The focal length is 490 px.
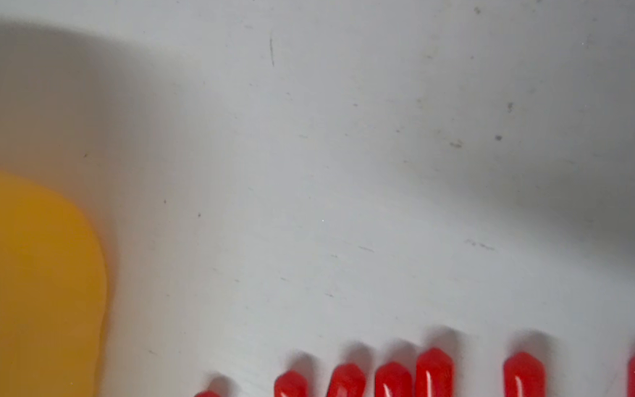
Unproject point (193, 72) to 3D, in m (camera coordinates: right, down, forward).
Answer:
(-0.048, -0.046, 0.185)

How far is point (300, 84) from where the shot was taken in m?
0.172

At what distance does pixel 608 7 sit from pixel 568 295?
0.258 ft

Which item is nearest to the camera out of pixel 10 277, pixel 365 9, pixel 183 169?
pixel 10 277

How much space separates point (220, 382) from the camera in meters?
0.185

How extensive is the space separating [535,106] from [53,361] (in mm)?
175

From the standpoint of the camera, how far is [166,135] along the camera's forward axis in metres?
0.189

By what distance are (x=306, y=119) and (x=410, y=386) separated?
0.293 ft

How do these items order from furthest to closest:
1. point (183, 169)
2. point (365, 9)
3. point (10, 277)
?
point (183, 169) → point (365, 9) → point (10, 277)

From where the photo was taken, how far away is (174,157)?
18.8 centimetres

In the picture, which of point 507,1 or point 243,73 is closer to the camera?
point 507,1

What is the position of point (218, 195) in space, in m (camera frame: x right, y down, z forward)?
(-0.038, -0.001, 0.183)

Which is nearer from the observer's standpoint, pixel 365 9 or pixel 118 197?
pixel 365 9

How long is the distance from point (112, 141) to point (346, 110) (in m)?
0.100

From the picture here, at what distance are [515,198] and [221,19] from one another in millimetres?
118

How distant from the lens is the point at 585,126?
146 mm

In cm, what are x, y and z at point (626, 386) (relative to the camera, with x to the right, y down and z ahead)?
(8.7, 4.9, 14.5)

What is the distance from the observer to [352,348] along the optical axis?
0.169 m

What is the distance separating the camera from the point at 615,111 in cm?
14.3

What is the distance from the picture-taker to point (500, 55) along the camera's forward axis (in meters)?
0.152

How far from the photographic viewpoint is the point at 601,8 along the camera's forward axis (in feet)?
0.470

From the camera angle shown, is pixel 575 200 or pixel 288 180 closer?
pixel 575 200

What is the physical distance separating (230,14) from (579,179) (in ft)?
0.421
